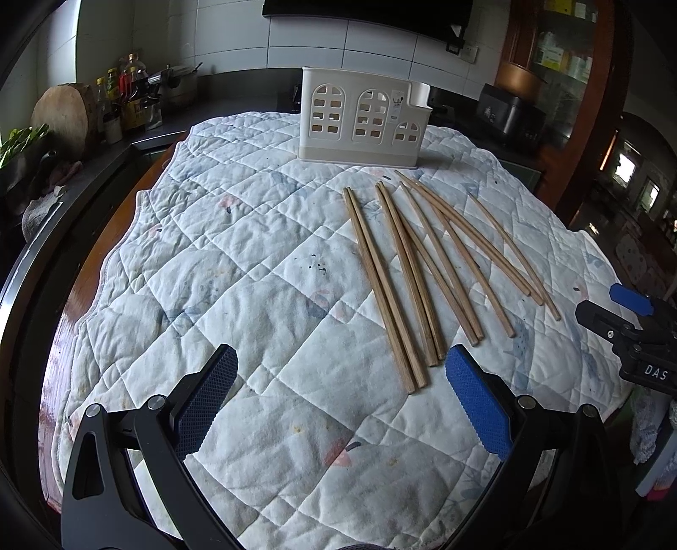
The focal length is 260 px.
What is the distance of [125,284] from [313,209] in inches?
8.39

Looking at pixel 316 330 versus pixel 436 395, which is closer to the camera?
pixel 436 395

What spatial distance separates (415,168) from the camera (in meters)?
0.398

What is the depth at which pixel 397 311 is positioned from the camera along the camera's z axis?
7.70 inches

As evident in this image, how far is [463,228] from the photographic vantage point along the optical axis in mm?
287

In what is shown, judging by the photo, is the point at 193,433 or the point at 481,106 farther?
the point at 481,106

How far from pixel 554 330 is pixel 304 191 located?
326 millimetres

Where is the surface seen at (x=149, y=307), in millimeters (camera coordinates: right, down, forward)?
(-159, 28, 172)

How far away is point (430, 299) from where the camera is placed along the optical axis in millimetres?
208

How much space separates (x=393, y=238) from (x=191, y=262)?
0.638ft

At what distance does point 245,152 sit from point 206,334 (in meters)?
0.329

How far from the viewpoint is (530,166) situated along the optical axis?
0.829 meters

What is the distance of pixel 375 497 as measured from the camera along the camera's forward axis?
0.350 feet

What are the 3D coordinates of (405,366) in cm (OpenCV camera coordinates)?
(4.3, 6.3, 16.5)

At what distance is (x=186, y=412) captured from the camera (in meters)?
0.062

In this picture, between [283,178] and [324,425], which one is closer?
[324,425]

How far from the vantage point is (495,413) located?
0.203 feet

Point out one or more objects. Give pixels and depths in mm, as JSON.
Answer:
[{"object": "quilted cloth", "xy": [237, 271], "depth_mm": 210}, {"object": "chopsticks", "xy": [415, 270], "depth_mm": 223}]
